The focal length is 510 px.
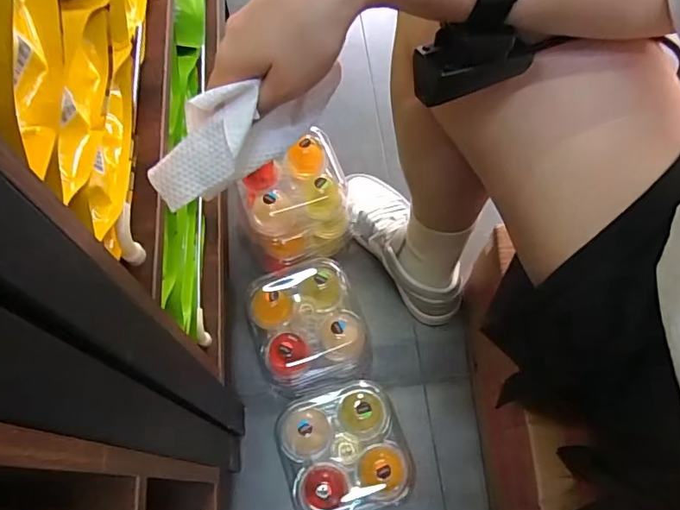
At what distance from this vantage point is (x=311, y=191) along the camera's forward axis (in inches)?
25.43

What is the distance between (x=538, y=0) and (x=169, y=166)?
24.1cm

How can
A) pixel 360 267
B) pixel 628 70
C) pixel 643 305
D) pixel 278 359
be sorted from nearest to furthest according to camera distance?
1. pixel 628 70
2. pixel 643 305
3. pixel 278 359
4. pixel 360 267

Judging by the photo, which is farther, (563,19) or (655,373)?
(655,373)

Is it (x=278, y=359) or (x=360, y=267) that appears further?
(x=360, y=267)

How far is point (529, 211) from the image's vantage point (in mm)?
397

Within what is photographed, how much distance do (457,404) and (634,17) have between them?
49.1cm

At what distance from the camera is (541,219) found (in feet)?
1.298

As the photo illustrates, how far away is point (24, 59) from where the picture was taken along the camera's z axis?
0.865 ft

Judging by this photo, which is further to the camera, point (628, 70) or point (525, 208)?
point (525, 208)

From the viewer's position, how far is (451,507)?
60.7 centimetres

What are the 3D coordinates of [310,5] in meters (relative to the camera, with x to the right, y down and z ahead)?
(-0.015, -0.125, 0.258)

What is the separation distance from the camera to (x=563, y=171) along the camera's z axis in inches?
14.62

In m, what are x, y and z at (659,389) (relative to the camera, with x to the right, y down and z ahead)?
(0.226, 0.095, 0.362)

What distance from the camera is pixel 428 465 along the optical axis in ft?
2.064

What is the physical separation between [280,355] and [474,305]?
0.255m

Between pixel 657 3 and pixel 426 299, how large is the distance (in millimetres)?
409

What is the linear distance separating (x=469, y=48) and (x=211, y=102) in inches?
6.11

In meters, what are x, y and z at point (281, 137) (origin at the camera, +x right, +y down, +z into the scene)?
(-0.041, -0.082, 0.355)

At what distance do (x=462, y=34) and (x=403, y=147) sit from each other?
17.1 centimetres

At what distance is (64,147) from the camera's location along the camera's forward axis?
29.7 cm

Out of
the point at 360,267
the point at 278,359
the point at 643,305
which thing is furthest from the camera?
the point at 360,267

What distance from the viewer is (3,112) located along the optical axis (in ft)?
0.774
